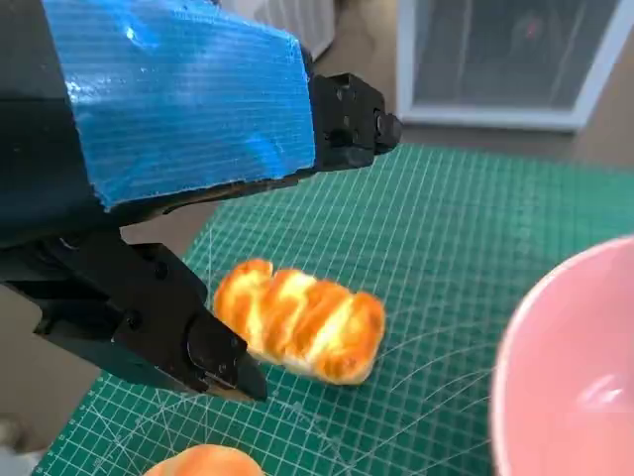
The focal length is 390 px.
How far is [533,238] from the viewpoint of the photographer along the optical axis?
0.936 ft

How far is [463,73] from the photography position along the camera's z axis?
1.31 m

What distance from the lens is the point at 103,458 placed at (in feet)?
0.78

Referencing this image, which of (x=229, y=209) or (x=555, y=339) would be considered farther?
(x=229, y=209)

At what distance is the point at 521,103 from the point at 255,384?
1465 millimetres

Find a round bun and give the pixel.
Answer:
(203, 462)

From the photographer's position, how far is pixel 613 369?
0.662 ft

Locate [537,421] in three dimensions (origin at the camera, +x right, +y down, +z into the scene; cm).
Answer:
(10.4, 8.5, 18.0)

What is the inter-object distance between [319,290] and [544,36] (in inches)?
52.15

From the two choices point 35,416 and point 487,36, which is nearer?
point 35,416

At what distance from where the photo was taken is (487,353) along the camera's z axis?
0.24 m

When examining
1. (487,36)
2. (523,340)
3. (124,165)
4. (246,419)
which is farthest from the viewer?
(487,36)

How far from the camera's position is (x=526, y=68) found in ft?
4.05

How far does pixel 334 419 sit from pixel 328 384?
0.071ft

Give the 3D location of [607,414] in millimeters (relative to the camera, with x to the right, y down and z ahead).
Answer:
(152, 90, 200)

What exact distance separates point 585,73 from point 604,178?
1104mm

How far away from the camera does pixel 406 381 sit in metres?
0.24

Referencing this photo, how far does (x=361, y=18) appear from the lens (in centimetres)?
195.1

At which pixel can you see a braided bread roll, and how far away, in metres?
(302,320), 0.226 metres
